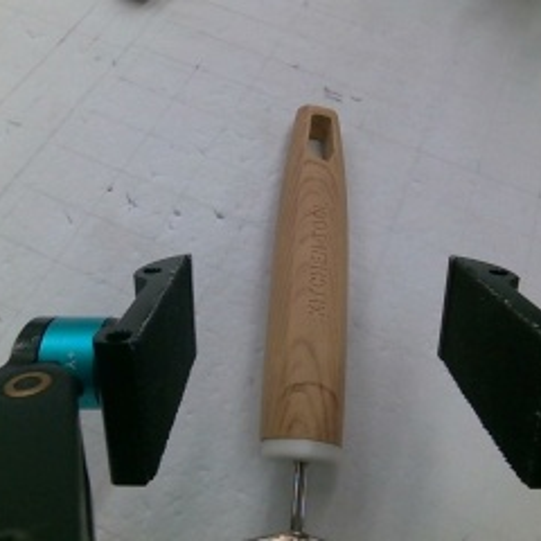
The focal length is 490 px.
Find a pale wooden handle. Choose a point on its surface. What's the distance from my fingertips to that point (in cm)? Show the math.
Where the fingertips would meet: pixel (317, 298), depth ≈ 11.2 cm
Pale wooden handle: pixel (309, 280), depth ≈ 14.2 cm
Ahead = object depth - fingertip depth = 14.2 - 11.2 = 3.0 cm
Right of the fingertips ≈ 0.1 cm
Down from the fingertips ≈ -0.3 cm
Total distance = √(ahead² + right² + down²) = √(3.0² + 0.1² + (-0.3)²) = 3.0 cm
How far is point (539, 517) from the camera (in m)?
0.131
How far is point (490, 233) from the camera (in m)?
0.173
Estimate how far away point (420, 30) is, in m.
0.222
